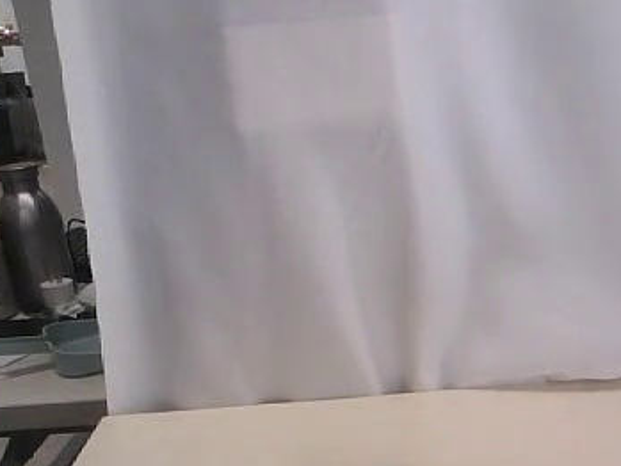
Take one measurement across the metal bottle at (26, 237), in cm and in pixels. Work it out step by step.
Real span ≈ 7.4 cm
Endpoints: (2, 243), (63, 230)
Apparent span = √((63 − 2)² + (243 − 230)²) = 62 px
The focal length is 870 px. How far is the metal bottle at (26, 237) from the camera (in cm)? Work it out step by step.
Depth = focal length × real span ÷ apparent span = 870 × 7.4 ÷ 62 = 103.8 cm
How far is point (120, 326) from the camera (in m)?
0.718
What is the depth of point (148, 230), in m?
0.691
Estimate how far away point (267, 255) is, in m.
0.695
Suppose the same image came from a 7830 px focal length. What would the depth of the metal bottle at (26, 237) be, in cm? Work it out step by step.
Depth = focal length × real span ÷ apparent span = 7830 × 7.4 ÷ 62 = 934.5 cm
